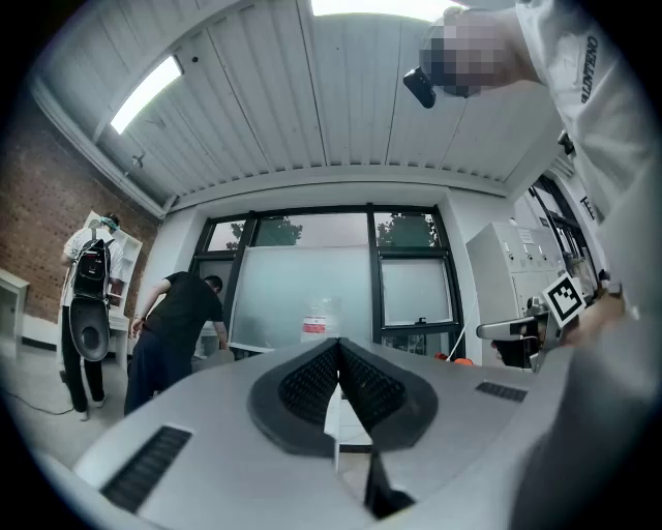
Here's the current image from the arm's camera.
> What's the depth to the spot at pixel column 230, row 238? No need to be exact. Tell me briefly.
Roughly 2.1 meters from the viewpoint.
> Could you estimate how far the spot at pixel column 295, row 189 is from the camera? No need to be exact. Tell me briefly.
Approximately 1.8 meters.
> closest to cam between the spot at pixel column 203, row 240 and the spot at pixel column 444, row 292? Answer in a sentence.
It's the spot at pixel column 444, row 292.
